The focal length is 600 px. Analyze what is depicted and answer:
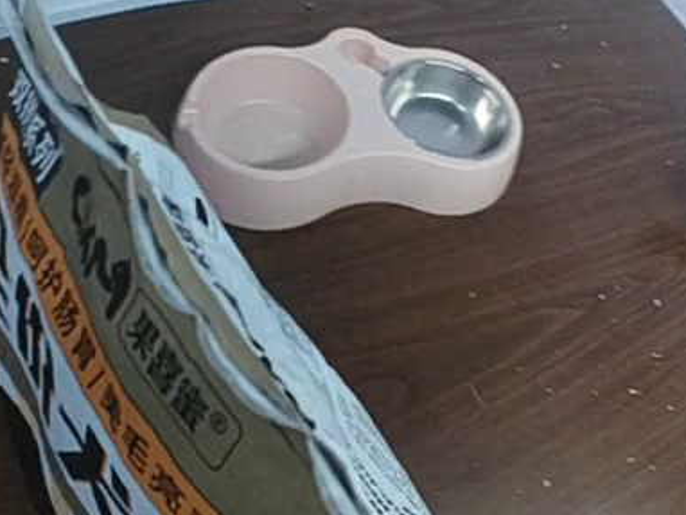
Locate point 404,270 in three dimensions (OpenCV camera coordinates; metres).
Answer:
(0.049, 0.010, 0.478)

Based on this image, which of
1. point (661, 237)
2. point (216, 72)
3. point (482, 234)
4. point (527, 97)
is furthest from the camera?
point (527, 97)

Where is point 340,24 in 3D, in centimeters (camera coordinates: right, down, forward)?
(-0.6, -24.3, 59.9)

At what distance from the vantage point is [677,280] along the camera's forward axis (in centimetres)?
53.7

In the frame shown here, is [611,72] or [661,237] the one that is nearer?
[661,237]

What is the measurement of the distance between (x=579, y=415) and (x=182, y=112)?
396mm

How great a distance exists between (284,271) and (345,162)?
95mm

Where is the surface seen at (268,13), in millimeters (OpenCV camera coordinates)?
(-80, -251, 587)

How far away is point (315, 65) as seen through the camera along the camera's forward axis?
0.49 m

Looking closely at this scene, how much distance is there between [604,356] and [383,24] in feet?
1.33

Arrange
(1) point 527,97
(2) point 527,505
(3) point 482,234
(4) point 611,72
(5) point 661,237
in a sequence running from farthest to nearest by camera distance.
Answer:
(4) point 611,72, (1) point 527,97, (5) point 661,237, (3) point 482,234, (2) point 527,505

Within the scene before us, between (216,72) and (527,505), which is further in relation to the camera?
(216,72)

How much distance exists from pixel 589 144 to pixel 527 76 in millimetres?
103

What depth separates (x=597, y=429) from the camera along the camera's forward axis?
446 millimetres

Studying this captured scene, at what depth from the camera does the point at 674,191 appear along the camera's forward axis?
1.957 feet

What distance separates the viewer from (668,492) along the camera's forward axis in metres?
0.43

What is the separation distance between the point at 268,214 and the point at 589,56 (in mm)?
468

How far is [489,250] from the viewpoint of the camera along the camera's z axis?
504 mm

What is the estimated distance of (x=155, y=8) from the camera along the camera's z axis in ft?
1.84

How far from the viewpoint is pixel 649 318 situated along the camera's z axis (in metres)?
0.51

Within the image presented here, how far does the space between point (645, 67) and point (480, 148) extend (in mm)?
350

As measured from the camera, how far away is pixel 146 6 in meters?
0.56

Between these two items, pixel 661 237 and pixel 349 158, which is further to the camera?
pixel 661 237
